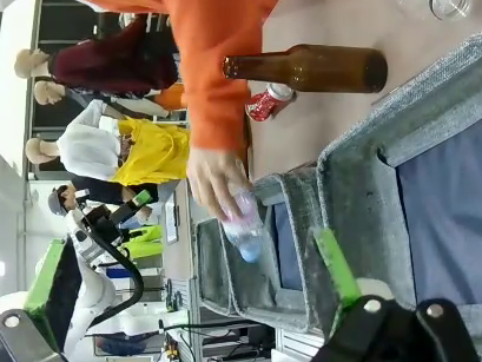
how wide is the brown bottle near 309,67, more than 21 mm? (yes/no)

yes

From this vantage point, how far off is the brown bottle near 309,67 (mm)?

around 442 mm

